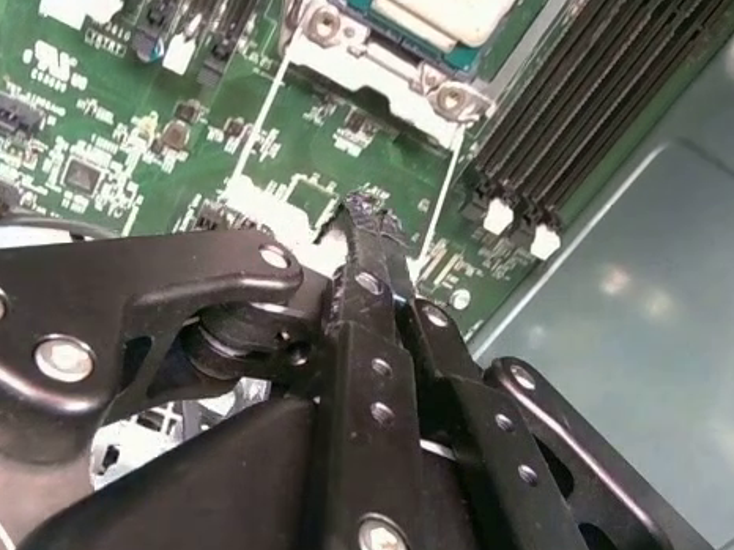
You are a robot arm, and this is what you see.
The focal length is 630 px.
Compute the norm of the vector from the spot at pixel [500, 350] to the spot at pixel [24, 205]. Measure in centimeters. 18.4 centimeters
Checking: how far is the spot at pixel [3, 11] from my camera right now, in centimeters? 18.1 centimeters
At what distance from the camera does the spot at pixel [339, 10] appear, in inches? 7.2 inches
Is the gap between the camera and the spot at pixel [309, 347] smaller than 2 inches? no
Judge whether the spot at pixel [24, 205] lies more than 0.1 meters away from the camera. yes
